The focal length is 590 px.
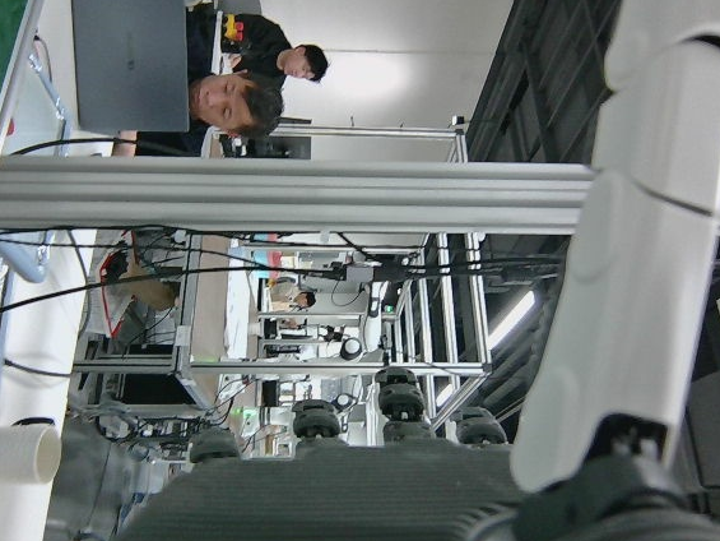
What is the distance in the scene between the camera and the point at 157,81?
119.1 centimetres

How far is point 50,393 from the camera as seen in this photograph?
1.063 metres

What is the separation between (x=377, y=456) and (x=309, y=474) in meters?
0.013

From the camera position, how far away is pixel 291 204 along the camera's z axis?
20.40 inches

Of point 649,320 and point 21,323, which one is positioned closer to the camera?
point 649,320

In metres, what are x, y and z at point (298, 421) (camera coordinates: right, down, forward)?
(-0.025, 0.062, 0.239)

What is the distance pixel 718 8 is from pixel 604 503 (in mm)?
98

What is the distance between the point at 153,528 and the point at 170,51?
123.7cm

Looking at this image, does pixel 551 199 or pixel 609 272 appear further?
pixel 551 199

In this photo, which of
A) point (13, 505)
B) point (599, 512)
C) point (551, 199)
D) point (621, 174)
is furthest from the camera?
point (13, 505)

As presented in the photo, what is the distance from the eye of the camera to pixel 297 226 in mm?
529

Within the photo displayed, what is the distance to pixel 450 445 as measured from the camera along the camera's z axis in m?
0.110

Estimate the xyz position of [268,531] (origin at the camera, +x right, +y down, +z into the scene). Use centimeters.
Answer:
(-1.3, 3.8, 8.4)

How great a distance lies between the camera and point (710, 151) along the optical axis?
101 millimetres

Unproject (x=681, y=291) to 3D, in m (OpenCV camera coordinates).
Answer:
(0.046, 0.003, 0.085)

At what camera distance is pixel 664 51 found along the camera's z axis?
111mm

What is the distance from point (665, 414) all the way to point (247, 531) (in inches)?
2.38

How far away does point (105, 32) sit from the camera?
3.827ft

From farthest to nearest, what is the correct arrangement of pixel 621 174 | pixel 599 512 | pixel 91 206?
pixel 91 206 → pixel 621 174 → pixel 599 512

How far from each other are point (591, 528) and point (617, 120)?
0.247 feet

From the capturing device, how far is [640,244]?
0.291 ft

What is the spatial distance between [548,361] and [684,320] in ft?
0.065

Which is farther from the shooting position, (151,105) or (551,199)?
(151,105)
